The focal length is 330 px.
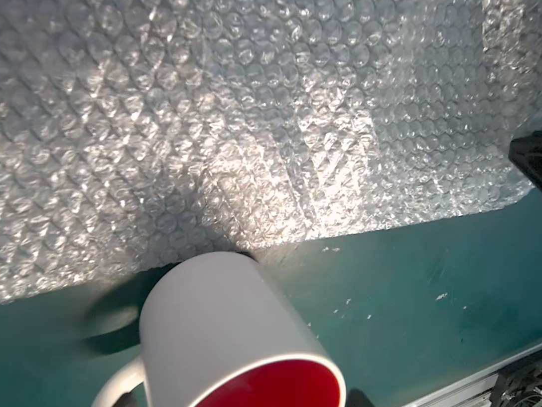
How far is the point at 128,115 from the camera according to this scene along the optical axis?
138mm

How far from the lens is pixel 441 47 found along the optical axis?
19.1 centimetres

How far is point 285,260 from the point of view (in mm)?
218

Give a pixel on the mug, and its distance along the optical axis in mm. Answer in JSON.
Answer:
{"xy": [224, 323], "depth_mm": 147}

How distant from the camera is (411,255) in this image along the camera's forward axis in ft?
0.896

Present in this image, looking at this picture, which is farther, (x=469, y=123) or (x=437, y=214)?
(x=437, y=214)

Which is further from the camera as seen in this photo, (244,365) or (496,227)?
(496,227)

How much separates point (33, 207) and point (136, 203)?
43 millimetres

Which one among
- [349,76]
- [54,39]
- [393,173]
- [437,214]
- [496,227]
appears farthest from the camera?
[496,227]

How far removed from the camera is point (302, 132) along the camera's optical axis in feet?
0.591

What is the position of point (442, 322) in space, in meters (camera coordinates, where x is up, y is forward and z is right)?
(-0.106, 0.340, 0.162)

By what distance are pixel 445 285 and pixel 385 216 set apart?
12.8 cm

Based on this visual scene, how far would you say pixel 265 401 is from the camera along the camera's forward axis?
7.35 inches

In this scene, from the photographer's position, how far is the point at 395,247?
26.0 cm

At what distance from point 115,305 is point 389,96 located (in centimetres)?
18.7

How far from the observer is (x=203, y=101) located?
0.148 metres

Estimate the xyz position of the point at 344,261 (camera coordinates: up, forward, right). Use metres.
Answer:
(-0.038, 0.243, 0.051)

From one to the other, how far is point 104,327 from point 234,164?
0.112 m
